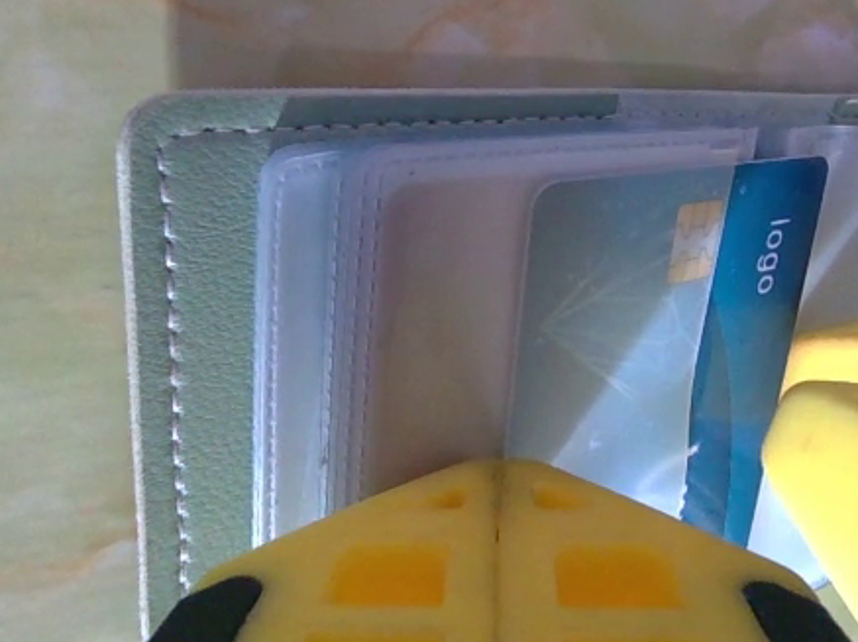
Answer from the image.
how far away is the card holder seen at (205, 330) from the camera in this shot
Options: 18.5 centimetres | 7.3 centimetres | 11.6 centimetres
7.3 centimetres
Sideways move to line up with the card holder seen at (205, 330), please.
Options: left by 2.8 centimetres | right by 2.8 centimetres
left by 2.8 centimetres
